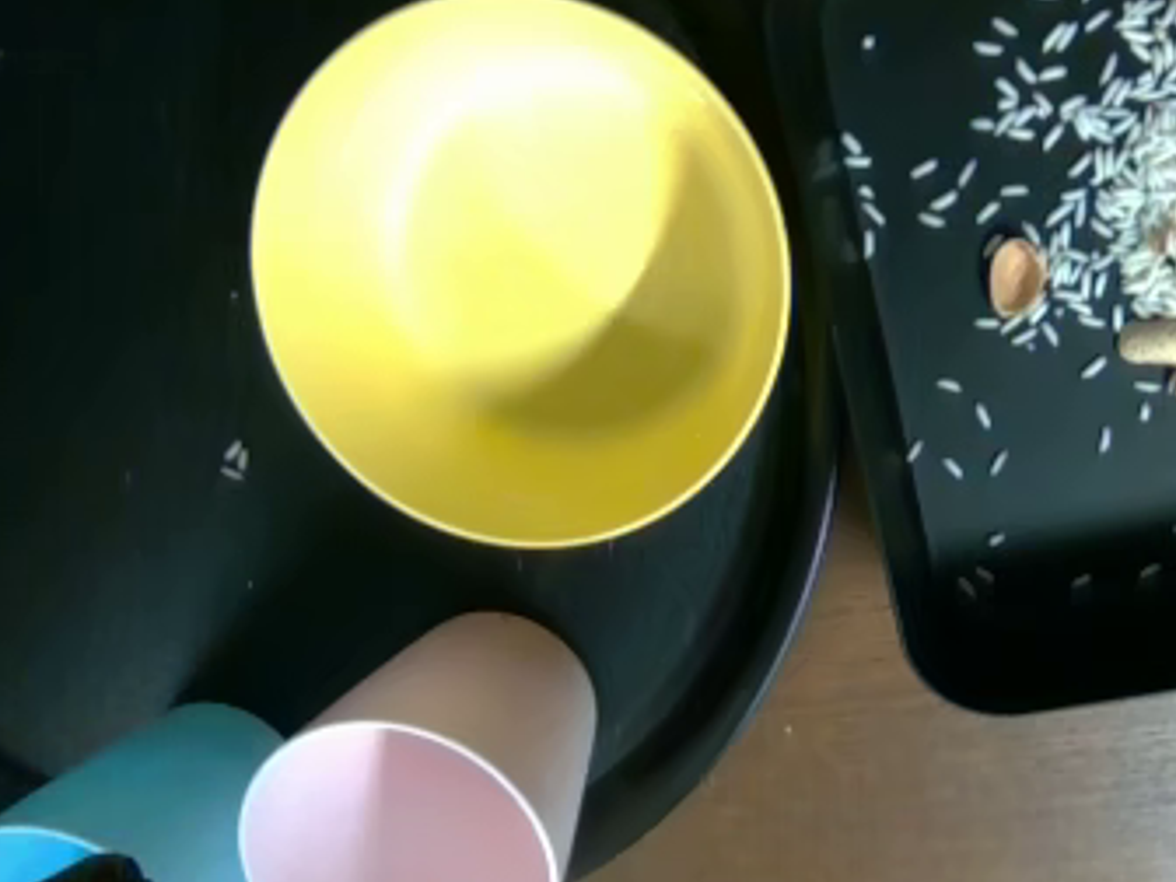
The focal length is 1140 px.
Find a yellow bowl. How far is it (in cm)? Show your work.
Position in the image: (516, 232)
Edges: (322, 70), (718, 466)
Size in pixels = √((718 − 322)² + (466 − 70)²) = 560 px
Physical size ≈ 12.9 cm
Distance = focal length × physical size / size in pixels = 1140 × 12.9 / 560 = 26.3 cm
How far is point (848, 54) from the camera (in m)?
0.266
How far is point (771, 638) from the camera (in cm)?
30.2
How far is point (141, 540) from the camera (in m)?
0.337
